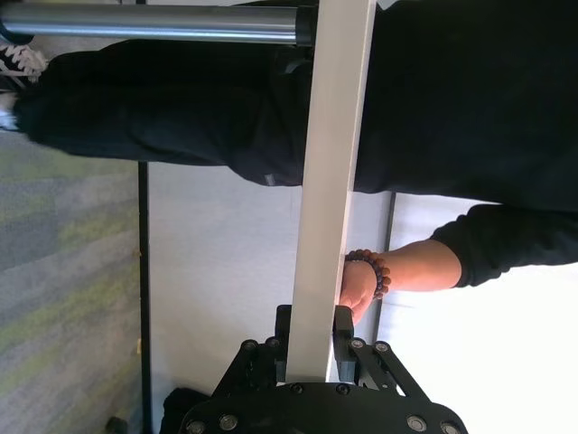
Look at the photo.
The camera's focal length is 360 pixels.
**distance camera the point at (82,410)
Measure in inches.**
49.5

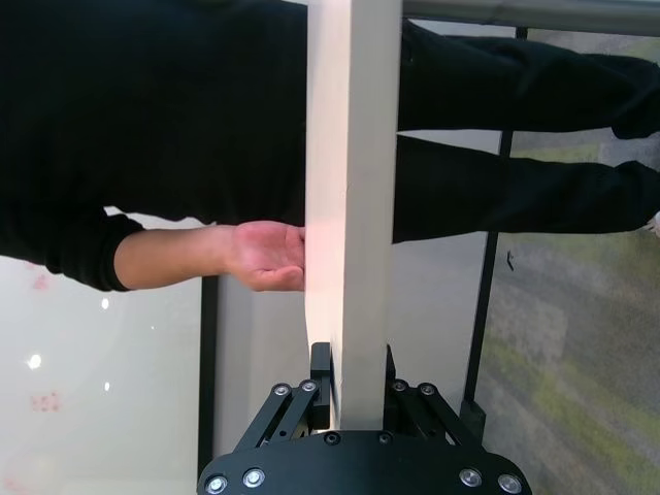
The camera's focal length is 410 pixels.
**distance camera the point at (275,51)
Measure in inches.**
22.1

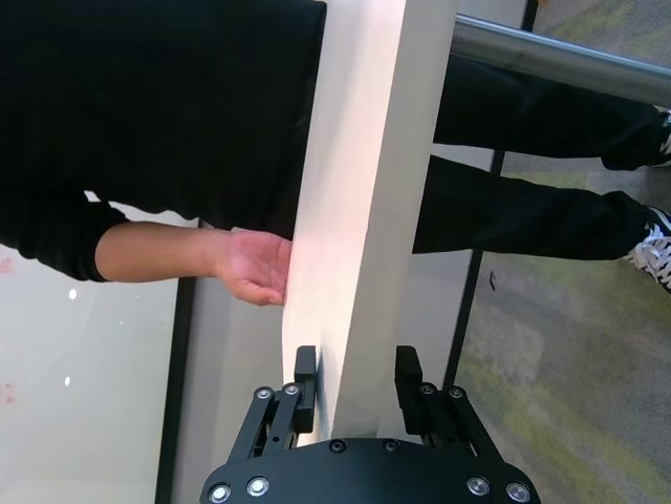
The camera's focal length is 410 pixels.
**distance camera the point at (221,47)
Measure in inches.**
20.1

